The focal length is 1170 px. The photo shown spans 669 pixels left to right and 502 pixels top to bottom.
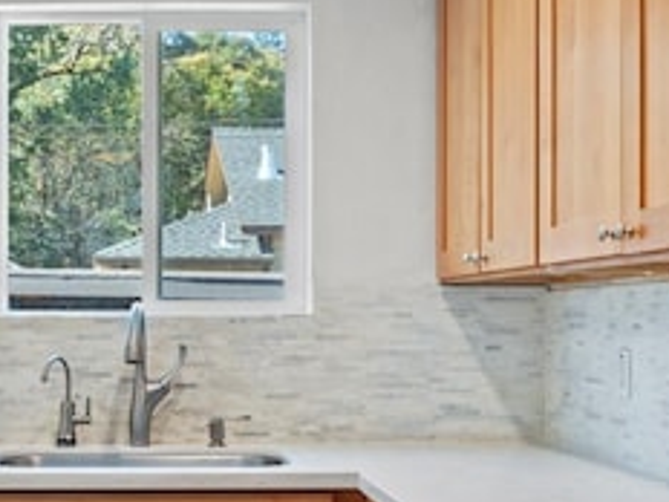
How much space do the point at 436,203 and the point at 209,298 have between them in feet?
2.22

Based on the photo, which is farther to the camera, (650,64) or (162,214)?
(162,214)

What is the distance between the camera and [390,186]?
3319 millimetres

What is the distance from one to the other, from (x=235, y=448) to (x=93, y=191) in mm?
833

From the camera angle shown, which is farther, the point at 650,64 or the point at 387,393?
the point at 387,393

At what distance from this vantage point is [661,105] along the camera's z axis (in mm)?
1885

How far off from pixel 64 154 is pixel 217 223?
1.56 feet

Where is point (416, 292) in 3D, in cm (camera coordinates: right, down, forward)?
(22, 12, 330)

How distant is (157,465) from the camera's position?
2954mm

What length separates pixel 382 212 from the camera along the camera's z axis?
3309mm

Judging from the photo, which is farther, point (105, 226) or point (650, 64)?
point (105, 226)

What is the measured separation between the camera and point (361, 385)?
325 cm

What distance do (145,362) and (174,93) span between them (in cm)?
78

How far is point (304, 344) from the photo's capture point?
3240 millimetres

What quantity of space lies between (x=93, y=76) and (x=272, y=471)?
132 cm

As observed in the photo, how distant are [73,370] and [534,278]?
1224 mm

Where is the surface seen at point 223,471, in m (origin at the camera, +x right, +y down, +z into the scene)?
(-0.25, 0.50, 2.60)

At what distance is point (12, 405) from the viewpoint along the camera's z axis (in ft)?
10.1

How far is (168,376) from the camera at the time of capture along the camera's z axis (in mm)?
3163

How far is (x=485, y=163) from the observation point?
2.82m

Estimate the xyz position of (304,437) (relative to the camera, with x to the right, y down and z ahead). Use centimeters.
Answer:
(-8, 51, 321)
